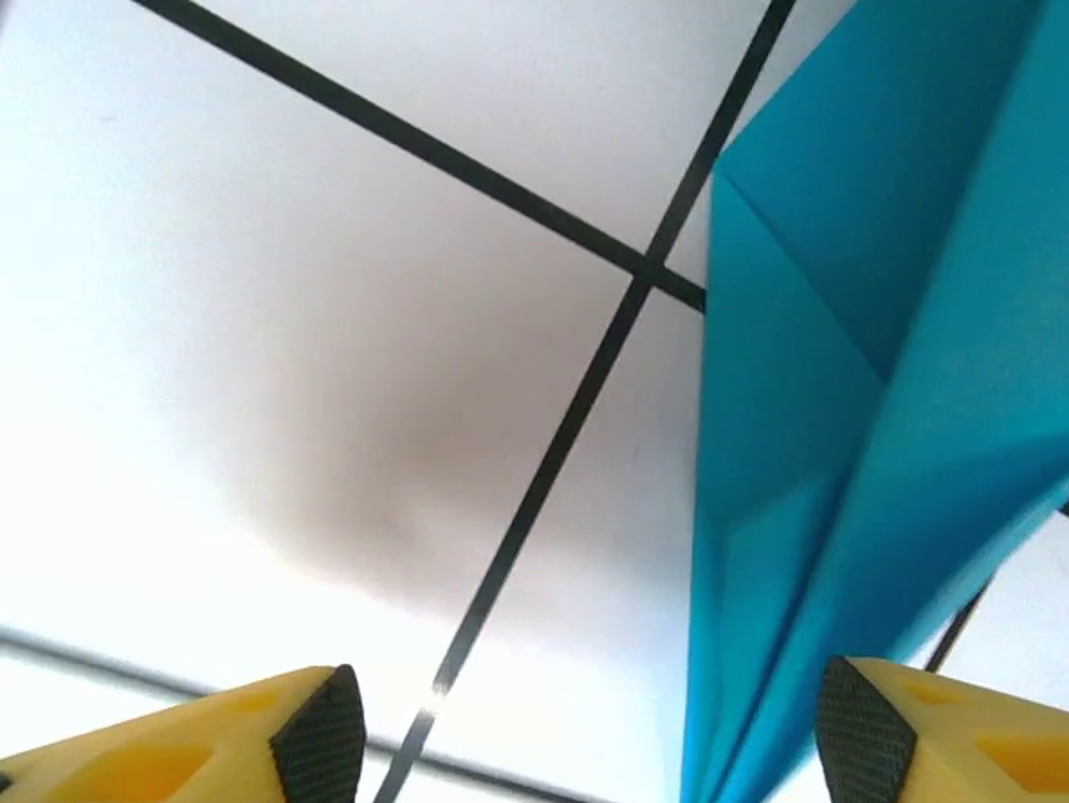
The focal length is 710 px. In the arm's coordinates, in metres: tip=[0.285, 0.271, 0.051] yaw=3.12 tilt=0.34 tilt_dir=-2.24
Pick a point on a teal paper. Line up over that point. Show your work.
Teal paper: at (931, 314)
Spot straight below the gripper: (543, 586)
Gap right in the picture ≈ 0.074 m
Gap up in the picture ≈ 0.048 m
Picture right, in the arm's axes = (cos(yaw), sin(yaw)) = (cos(3.12), sin(3.12)) = (-1.000, 0.022)
Picture up, in the arm's axes = (-sin(yaw), cos(yaw)) = (-0.022, -1.000)
Move = gap right × picture right + gap up × picture up = 0.074 × (-1.000, 0.022) + 0.048 × (-0.022, -1.000) = (-0.075, -0.046) m
New position = tip + move = (0.285, 0.271) + (-0.075, -0.046) = (0.210, 0.225) m
Length of the move = √((-0.075)² + (-0.046)²) = 0.088 m
Lined up to begin with (within 0.02 m)? 0.088 ≥ 0.02, so no
